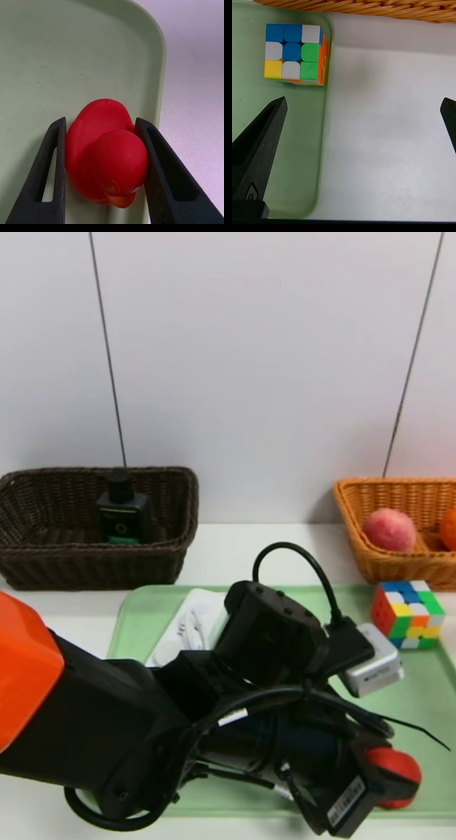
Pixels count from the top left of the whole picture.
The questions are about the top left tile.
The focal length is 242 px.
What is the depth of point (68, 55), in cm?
15.4
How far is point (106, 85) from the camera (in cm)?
15.4
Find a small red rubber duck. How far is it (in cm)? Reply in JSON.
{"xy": [105, 156], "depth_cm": 9.4}
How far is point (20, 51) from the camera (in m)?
0.147
